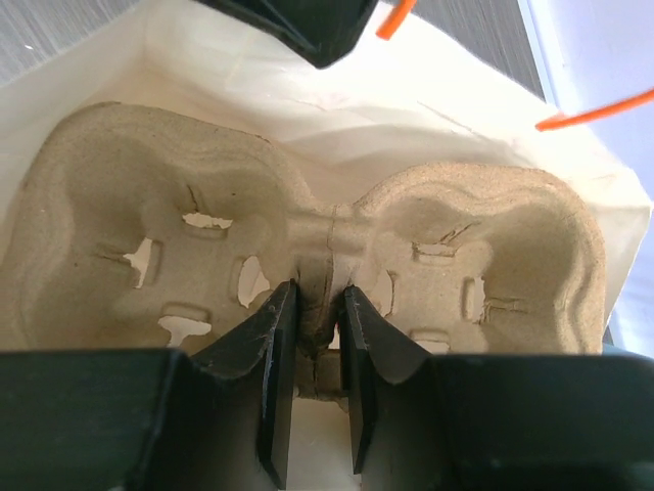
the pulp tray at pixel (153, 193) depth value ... 15 centimeters.
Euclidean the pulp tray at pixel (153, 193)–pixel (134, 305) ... 5 centimeters.
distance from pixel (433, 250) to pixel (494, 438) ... 14 centimeters.
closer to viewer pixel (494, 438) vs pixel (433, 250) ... Pixel (494, 438).
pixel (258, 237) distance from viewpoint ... 16 centimeters.
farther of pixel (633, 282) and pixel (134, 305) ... Pixel (633, 282).
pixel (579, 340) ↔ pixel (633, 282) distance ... 57 centimeters.
